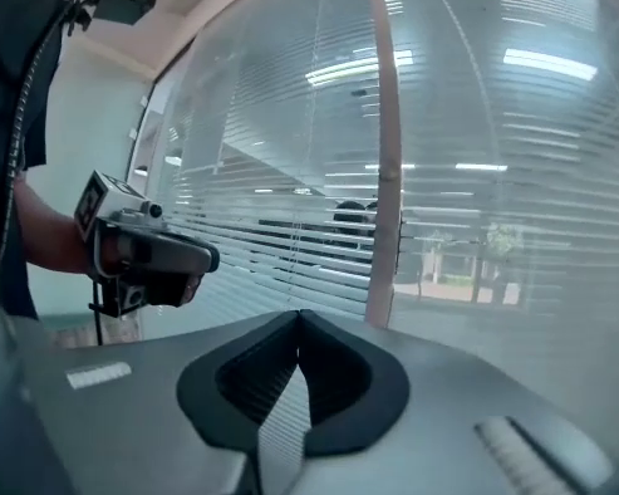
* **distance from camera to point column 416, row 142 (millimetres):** 239
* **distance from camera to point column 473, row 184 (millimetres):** 209
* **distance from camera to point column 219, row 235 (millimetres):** 484
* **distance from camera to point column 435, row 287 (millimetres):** 242
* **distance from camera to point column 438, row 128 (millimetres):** 223
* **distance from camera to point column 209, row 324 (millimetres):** 515
